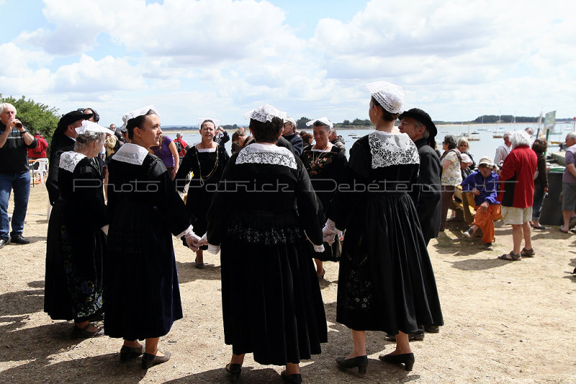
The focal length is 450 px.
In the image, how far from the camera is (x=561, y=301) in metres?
5.19

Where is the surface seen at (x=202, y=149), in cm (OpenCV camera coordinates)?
(-106, -53, 562)

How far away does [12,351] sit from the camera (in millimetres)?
3604

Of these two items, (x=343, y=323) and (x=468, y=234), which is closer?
(x=343, y=323)

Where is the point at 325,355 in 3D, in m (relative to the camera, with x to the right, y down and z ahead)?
(0.30, 1.31, 3.61)

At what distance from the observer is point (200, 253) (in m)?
6.21

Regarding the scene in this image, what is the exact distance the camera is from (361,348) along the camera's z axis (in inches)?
130

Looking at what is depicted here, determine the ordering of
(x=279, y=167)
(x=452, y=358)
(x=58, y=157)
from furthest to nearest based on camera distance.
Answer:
(x=58, y=157) > (x=452, y=358) > (x=279, y=167)

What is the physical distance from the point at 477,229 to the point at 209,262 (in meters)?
4.85

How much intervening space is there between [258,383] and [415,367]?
1.21m

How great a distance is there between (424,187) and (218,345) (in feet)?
6.97

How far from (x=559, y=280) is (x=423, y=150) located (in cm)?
371

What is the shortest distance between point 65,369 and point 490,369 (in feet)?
10.4

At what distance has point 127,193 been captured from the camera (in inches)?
125

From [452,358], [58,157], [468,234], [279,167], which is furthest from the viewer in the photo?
[468,234]

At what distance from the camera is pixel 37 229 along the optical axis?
26.3 ft

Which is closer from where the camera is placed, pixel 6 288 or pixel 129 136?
pixel 129 136

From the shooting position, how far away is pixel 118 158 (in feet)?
10.4

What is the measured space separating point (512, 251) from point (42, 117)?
2241 cm

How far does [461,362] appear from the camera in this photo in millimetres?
3500

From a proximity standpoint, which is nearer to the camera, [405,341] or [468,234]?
[405,341]

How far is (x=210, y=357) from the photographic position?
3543 millimetres

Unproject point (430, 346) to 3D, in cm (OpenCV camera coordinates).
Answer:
(120, 131, 380)
